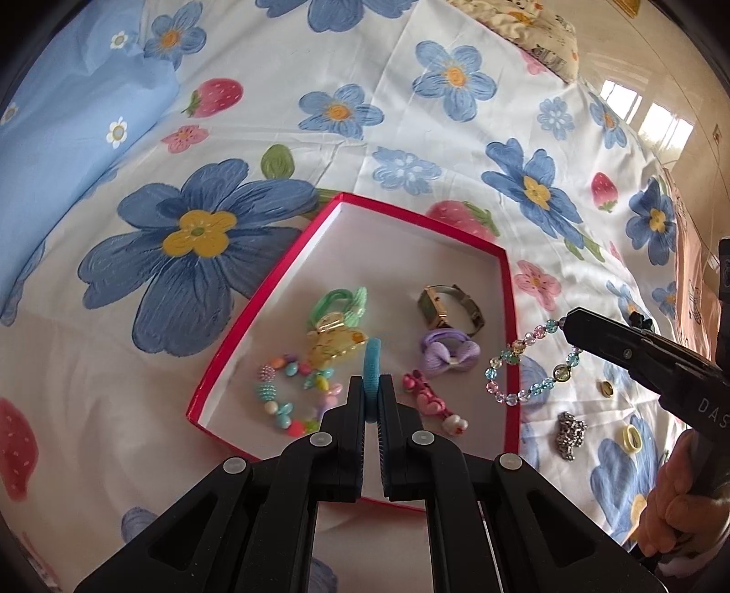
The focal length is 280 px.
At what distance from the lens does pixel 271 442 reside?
161mm

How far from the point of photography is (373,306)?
249 mm

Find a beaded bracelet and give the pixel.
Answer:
[525,364]

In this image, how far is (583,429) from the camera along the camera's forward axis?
0.199 meters

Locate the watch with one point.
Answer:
(449, 308)

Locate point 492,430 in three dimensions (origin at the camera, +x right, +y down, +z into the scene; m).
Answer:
(0.097, 0.093, 0.192)

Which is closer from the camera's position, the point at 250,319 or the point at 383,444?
the point at 383,444

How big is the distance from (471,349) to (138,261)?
322mm

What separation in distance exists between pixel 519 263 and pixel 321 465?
0.362 m

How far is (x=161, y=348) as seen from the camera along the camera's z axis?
17.1 centimetres

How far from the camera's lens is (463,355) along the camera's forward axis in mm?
214

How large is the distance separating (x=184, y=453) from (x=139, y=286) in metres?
0.161

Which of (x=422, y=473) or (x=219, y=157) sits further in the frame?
(x=219, y=157)

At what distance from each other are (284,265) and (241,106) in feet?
1.248

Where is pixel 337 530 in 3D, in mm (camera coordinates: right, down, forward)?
(-18, 120, 120)

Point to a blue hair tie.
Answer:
(371, 364)

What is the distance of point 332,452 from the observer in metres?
0.076

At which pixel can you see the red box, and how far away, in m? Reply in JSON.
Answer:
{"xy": [511, 319], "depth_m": 0.242}

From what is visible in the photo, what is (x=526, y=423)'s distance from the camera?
0.198m

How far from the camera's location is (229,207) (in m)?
0.274

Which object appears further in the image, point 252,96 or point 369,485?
point 252,96
